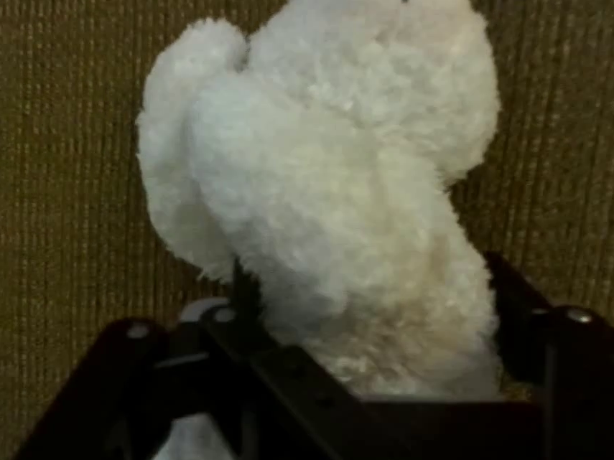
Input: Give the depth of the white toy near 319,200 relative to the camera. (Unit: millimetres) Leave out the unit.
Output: 114
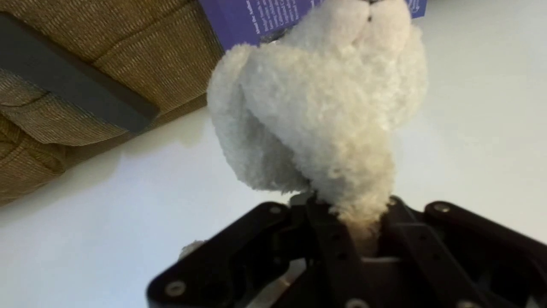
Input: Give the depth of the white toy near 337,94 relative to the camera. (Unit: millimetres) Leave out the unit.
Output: 107
